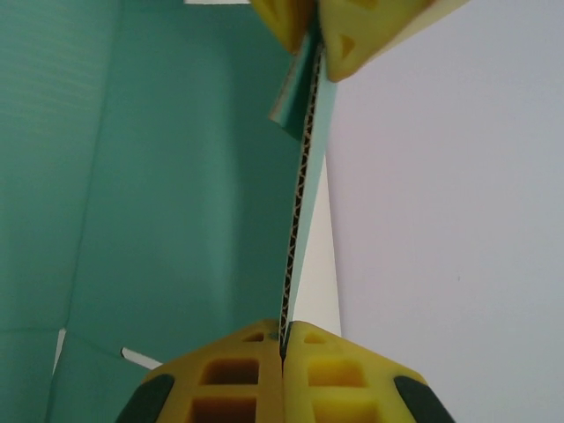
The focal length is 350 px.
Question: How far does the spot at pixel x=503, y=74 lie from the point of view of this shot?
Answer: 42.5 centimeters.

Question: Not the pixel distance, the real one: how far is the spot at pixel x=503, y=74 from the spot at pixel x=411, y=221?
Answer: 21.7 centimeters.

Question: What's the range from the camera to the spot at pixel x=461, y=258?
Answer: 45.2 centimeters.

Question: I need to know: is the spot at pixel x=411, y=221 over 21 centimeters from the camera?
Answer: Yes.

